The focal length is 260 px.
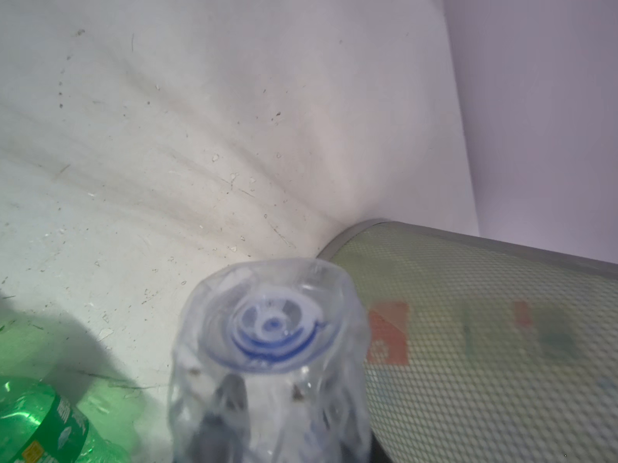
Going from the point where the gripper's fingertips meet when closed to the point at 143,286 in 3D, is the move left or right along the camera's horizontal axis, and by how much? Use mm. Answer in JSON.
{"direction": "left", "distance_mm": 112}

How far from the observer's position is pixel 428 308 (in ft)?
0.553

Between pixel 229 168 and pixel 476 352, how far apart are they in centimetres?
18.7

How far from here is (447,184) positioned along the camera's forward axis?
363 millimetres

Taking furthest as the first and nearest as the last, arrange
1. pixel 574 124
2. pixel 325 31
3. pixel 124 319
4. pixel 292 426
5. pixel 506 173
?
pixel 506 173, pixel 574 124, pixel 325 31, pixel 124 319, pixel 292 426

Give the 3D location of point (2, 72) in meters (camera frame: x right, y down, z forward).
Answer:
(-0.161, -0.078, 0.120)

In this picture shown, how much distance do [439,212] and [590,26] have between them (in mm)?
199

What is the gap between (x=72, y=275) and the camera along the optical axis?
155 mm

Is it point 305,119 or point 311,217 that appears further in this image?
point 311,217

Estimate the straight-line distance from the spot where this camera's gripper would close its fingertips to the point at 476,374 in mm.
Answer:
100

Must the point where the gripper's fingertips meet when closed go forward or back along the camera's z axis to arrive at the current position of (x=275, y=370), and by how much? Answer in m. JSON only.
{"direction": "forward", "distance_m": 0.070}

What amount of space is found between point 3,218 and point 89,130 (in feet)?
0.216

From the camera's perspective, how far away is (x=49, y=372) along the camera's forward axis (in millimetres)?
157

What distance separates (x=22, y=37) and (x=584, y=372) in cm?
29.8

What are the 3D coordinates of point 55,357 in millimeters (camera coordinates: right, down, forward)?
(-168, 78, 158)

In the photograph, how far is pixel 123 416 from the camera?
0.192 metres

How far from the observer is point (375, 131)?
27.2 cm

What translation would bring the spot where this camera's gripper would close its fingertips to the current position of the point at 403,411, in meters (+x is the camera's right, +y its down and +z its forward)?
(0.063, 0.045, 0.060)

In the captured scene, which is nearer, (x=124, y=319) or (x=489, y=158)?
(x=124, y=319)

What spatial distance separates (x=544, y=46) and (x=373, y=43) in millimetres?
168

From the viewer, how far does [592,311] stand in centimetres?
13.2

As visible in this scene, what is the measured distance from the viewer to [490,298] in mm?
154

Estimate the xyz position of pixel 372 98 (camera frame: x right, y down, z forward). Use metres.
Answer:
(0.061, -0.122, 0.260)

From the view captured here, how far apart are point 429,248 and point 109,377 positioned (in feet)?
0.839

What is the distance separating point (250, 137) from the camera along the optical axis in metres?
0.201

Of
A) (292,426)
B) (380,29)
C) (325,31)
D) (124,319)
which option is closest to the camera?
(292,426)

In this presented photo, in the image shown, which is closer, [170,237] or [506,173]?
[170,237]
